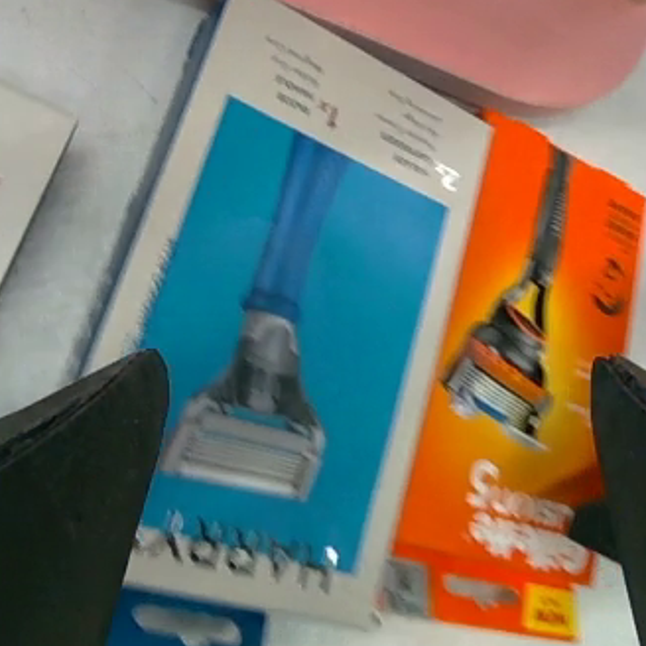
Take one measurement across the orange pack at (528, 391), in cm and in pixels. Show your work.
Physical span ≈ 19.3 cm
Opposite edges: (479, 624), (578, 160)
Apparent span = √((578 − 479)² + (624 − 160)²) = 474 px
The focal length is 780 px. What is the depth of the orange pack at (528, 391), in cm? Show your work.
Distance from the camera = focal length × physical span / apparent span = 780 × 19.3 / 474 = 31.8 cm
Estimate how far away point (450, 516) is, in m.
0.279
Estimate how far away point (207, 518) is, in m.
0.225
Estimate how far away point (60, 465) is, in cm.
10.4
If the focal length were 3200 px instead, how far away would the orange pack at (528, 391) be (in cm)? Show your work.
Distance from the camera = focal length × physical span / apparent span = 3200 × 19.3 / 474 = 130.3 cm
